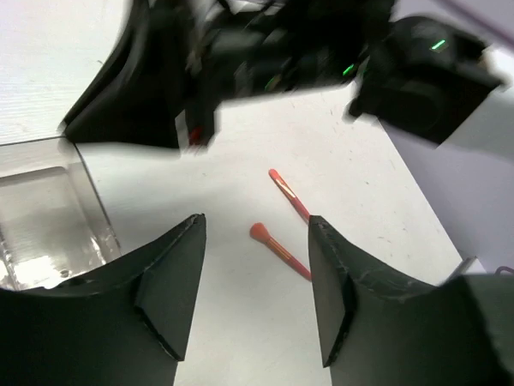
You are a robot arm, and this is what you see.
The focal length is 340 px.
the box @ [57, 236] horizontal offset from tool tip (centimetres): left: 20.2
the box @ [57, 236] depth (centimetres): 32.8
